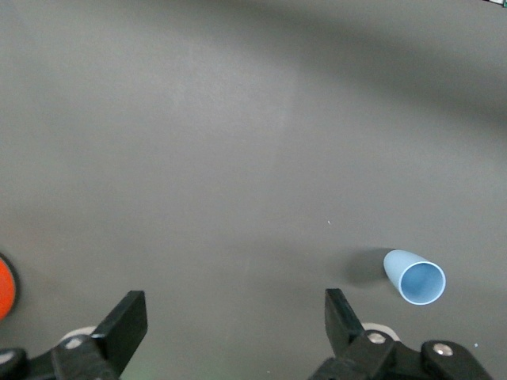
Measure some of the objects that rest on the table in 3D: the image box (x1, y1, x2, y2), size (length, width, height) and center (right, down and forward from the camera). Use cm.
light blue cup: [383, 249, 446, 305], [8.1, 8.0, 9.8], [29.5, 15.3, 56.9] cm

